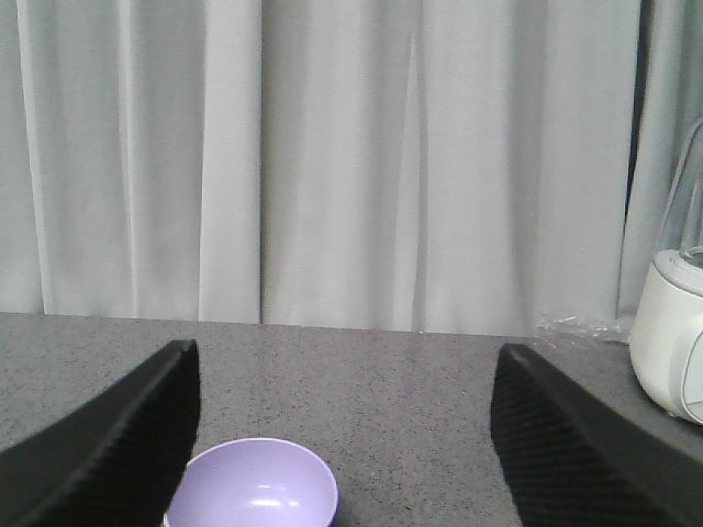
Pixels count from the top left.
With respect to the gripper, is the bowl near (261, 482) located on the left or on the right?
Left, no doubt.
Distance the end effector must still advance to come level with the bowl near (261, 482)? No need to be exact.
Around 28 cm to go.
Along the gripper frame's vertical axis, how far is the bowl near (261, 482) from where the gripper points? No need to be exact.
It's 30 cm down.
